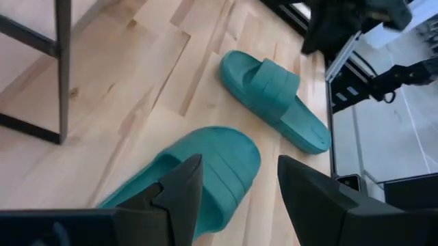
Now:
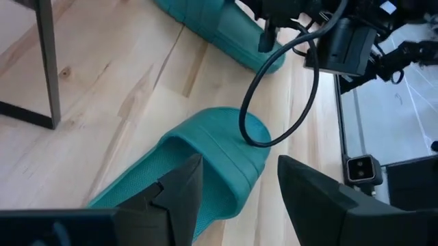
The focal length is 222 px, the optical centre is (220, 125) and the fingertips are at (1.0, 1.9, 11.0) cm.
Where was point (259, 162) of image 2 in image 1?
[246, 180]
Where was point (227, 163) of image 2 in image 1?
[215, 180]
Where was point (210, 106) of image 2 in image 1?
[204, 125]
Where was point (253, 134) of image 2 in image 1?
[243, 153]
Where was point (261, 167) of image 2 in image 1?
[248, 184]
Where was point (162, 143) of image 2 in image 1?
[157, 160]
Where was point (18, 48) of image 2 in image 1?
[34, 70]
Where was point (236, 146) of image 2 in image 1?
[226, 164]
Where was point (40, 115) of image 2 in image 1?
[49, 131]
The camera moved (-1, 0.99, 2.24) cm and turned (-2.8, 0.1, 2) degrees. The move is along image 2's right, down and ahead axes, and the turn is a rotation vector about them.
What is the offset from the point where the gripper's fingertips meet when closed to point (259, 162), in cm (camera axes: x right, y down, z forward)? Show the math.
In image 1: (246, 180)
Lens distortion: small
Corrected for the turn = (246, 180) rotated by (2.8, -0.1, -2) degrees = (247, 168)
Parallax in x = 247 − 259 = -12 px
Pixels from centre = 247 − 220 = 27 px
Depth = (focal length × move right − pixels from centre × move ahead) ÷ parallax = (222 × (-1) − 27 × 2.24) ÷ (-12) = (-222 − 60.48) ÷ (-12) = -282.48 ÷ (-12) = 23.5 cm
Right of the camera = (x − centre x) × depth ÷ focal length = (259 − 220) × 23.5 ÷ 222 = 4.1 cm
Down from the camera = (y − centre y) × depth ÷ focal length = (162 − 125) × 23.5 ÷ 222 = 3.9 cm
From the fingertips = (right, down, depth) − fingertips = (4.1, 3.9, 23.5) − (1.0, 1.9, 11.0) = (3.1, 2.0, 12.5) cm
Is that point where the fingertips would close? no
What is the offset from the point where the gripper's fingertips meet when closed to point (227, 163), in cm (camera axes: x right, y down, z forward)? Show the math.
In image 1: (215, 180)
Lens distortion: small
Corrected for the turn = (215, 180) rotated by (2.8, -0.1, -2) degrees = (216, 169)
Parallax in x = 216 − 227 = -11 px
Pixels from centre = 216 − 220 = -4 px
Depth = (focal length × move right − pixels from centre × move ahead) ÷ parallax = (222 × (-1) − (-4) × 2.24) ÷ (-11) = (-222 − (-8.96)) ÷ (-11) = -213.04 ÷ (-11) = 19.4 cm
Right of the camera = (x − centre x) × depth ÷ focal length = (227 − 220) × 19.4 ÷ 222 = 0.6 cm
Down from the camera = (y − centre y) × depth ÷ focal length = (163 − 125) × 19.4 ÷ 222 = 3.3 cm
From the fingertips = (right, down, depth) − fingertips = (0.6, 3.3, 19.4) − (1.0, 1.9, 11.0) = (-0.4, 1.4, 8.4) cm
Is that point where the fingertips would close? no
